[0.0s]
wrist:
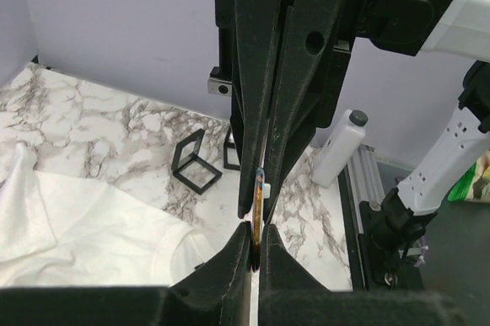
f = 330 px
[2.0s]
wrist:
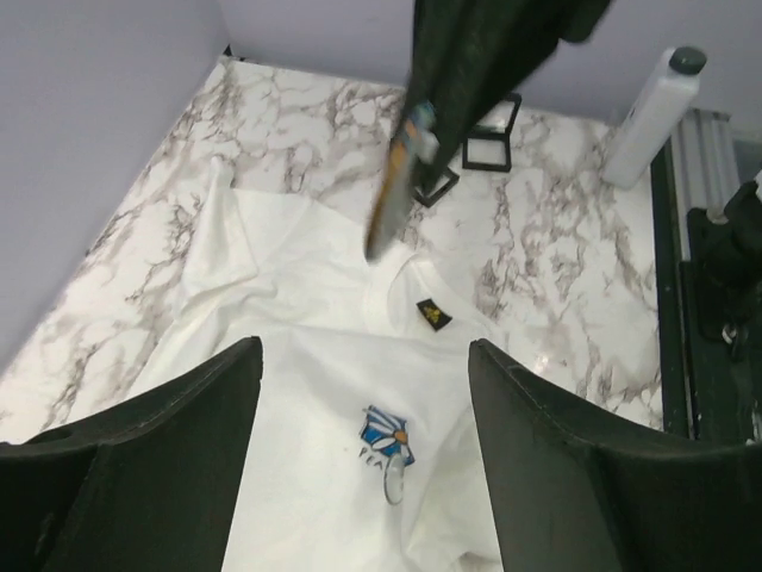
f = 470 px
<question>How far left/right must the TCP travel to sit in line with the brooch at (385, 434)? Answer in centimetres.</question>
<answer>0.7 cm to the right</answer>
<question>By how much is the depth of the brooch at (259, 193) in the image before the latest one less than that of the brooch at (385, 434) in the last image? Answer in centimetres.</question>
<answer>32.6 cm</answer>
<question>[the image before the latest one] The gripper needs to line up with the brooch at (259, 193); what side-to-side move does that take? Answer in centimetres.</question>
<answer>0.1 cm to the right</answer>
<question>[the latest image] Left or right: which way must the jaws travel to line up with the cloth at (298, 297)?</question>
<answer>Left</answer>
